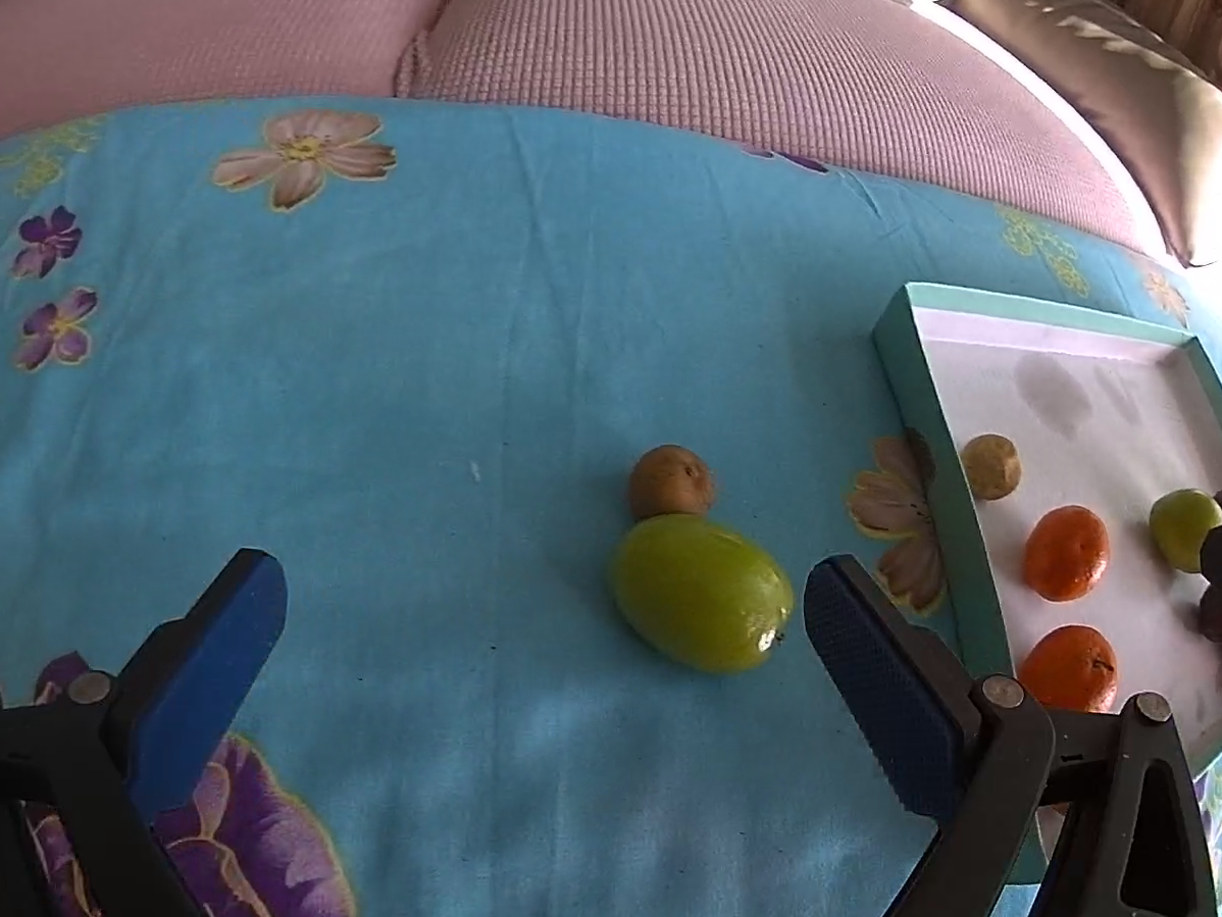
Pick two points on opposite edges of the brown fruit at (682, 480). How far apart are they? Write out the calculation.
Actual size ≈ 2.5 cm
Endpoints: (628, 484), (713, 478)
Size in the image = √((713 − 628)² + (484 − 478)²) = 85 px
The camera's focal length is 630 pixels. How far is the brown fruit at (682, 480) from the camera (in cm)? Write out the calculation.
Depth = focal length × actual size ÷ size in the image = 630 × 2.5 ÷ 85 = 18.5 cm
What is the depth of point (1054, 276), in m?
0.287
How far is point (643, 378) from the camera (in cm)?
21.7
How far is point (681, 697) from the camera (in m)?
0.153
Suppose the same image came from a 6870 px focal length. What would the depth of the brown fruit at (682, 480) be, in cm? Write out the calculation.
Depth = focal length × actual size ÷ size in the image = 6870 × 2.5 ÷ 85 = 202.1 cm
